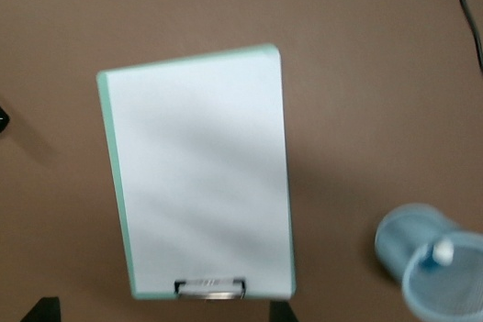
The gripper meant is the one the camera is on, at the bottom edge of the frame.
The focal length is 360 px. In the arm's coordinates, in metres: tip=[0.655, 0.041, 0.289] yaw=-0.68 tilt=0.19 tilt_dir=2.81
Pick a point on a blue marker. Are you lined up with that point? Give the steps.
Blue marker: at (443, 251)
Spot straight below the gripper: (222, 185)
Error right in the picture ≈ 0.202 m
Error up in the picture ≈ -0.030 m
Picture right, in the arm's axes = (cos(yaw), sin(yaw)) = (cos(-0.68), sin(-0.68)) = (0.778, -0.629)
Picture up, in the arm's axes = (-sin(yaw), cos(yaw)) = (0.629, 0.778)
Move = error right × picture right + error up × picture up = 0.202 × (0.778, -0.629) + (-0.030) × (0.629, 0.778) = (0.138, -0.150) m
Goal = tip + move = (0.655, 0.041) + (0.138, -0.150) = (0.793, -0.109) m
Distance to move = √(0.138² + (-0.150)²) = 0.204 m
Lined up (within 0.02 m)? 0.204 ≥ 0.02, so no
